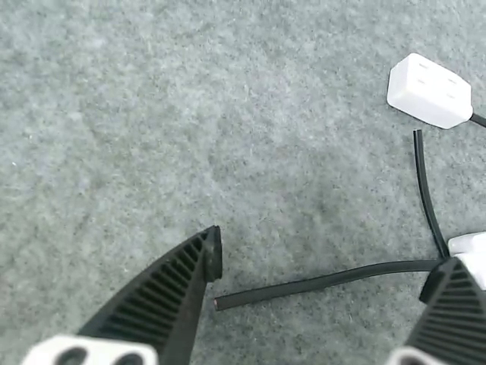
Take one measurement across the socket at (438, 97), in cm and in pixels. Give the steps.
Actual span ~ 3.3 cm
Opposite edges: (426, 122), (451, 71)
Span in pixels = sqrt((451 - 426)**2 + (122 - 71)**2) = 57 px
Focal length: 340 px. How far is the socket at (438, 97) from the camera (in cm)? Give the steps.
Distance from the camera = focal length * actual span / span in pixels = 340 * 3.3 / 57 = 19.7 cm
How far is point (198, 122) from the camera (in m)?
0.17
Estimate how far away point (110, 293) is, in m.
0.14
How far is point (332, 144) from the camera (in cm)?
18.9
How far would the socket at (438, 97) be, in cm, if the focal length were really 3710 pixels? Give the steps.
Distance from the camera = focal length * actual span / span in pixels = 3710 * 3.3 / 57 = 214.8 cm
